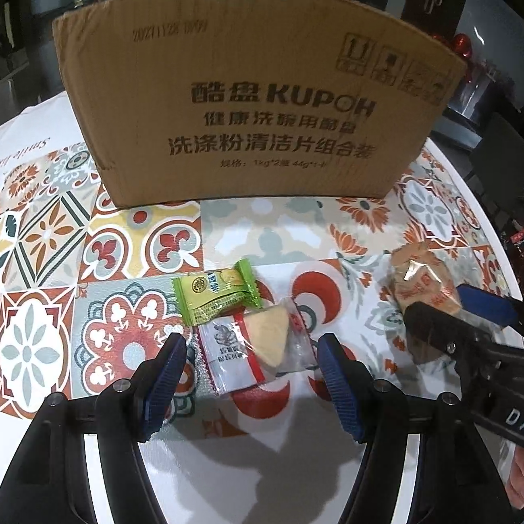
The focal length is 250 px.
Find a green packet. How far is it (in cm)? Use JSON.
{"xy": [204, 295], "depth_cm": 13.3}
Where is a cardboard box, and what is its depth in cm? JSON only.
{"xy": [193, 99], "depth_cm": 9.8}
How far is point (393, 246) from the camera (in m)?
0.175
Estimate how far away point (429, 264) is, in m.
0.124
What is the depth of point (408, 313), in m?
0.114
